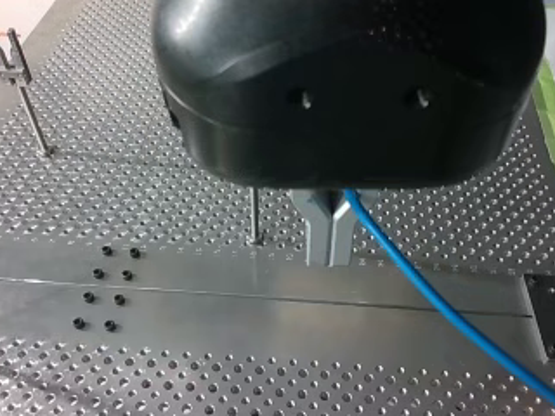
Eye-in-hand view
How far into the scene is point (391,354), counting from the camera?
494 mm or so.
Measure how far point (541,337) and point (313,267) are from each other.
I'd say 233 mm.
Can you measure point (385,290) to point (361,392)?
The distance is about 116 mm.
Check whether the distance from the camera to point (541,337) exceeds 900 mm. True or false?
false
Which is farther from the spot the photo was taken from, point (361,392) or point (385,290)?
Point (385,290), it's more distant.
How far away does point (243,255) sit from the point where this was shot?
That's 573 mm.
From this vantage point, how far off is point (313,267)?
563 mm from the camera.
